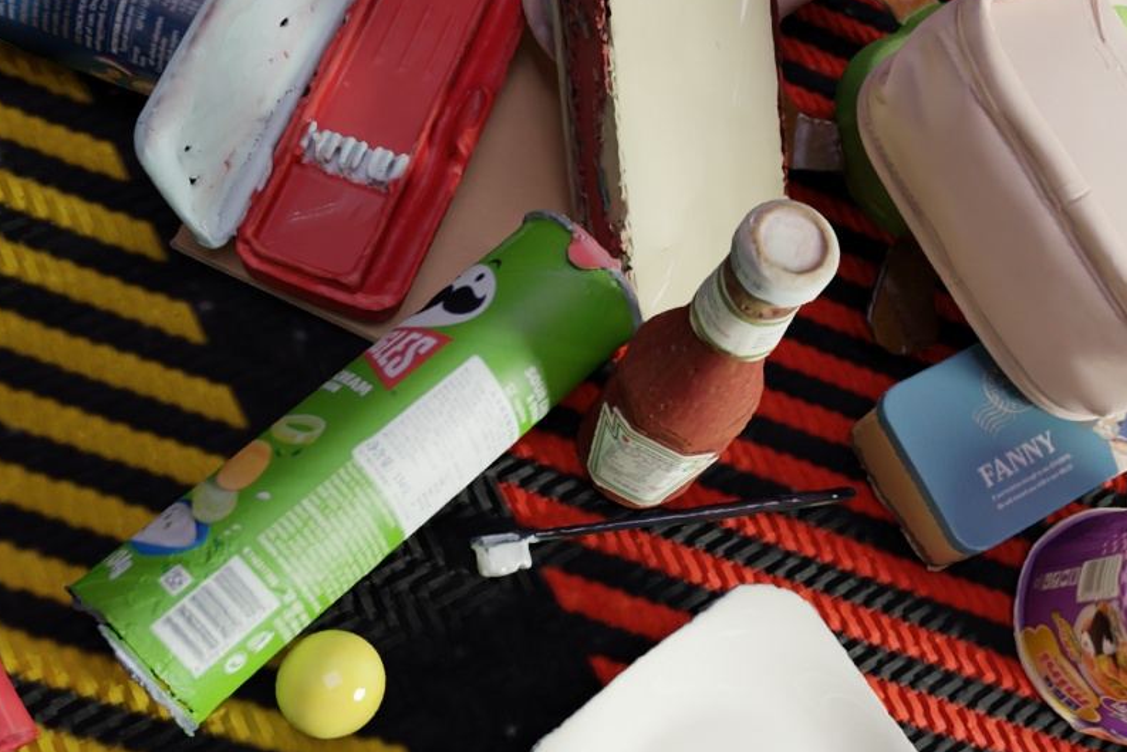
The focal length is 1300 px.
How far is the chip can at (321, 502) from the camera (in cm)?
51.2
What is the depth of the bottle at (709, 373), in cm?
50.2
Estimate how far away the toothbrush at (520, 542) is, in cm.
57.7
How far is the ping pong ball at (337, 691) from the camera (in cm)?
49.7
